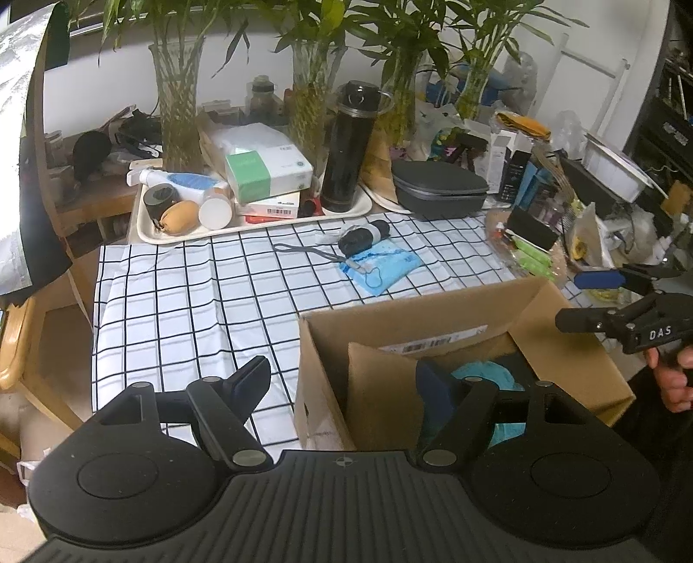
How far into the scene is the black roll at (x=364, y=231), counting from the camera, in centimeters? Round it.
I'd say 50 cm.
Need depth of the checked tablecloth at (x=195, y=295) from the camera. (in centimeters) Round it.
That's 40 cm.
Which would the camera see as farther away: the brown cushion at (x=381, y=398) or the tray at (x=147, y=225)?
The tray.
